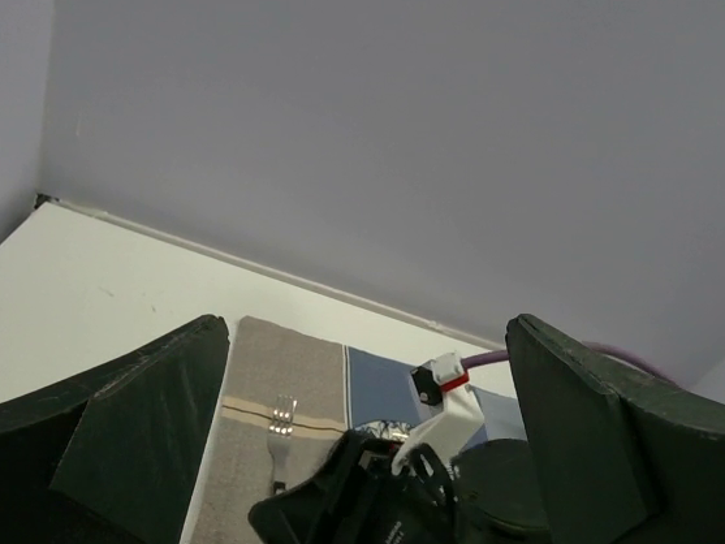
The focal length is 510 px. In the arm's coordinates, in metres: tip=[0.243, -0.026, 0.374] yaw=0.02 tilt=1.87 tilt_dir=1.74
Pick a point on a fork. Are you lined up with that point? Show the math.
Fork: at (280, 424)
Where the gripper would land, going straight down: below the picture
Offset right in the picture ≈ 0.046 m
Offset up in the picture ≈ 0.263 m
Picture right, in the arm's axes = (cos(yaw), sin(yaw)) = (cos(0.02), sin(0.02)) = (1.000, 0.020)
Picture up, in the arm's axes = (-sin(yaw), cos(yaw)) = (-0.020, 1.000)
Move = offset right × picture right + offset up × picture up = 0.046 × (1.000, 0.020) + 0.263 × (-0.020, 1.000) = (0.041, 0.264) m
New position = tip + move = (0.243, -0.026) + (0.041, 0.264) = (0.284, 0.238) m
Length of the move = √(0.041² + 0.264²) = 0.267 m
Lined up (within 0.02 m)? 0.267 ≥ 0.02, so no
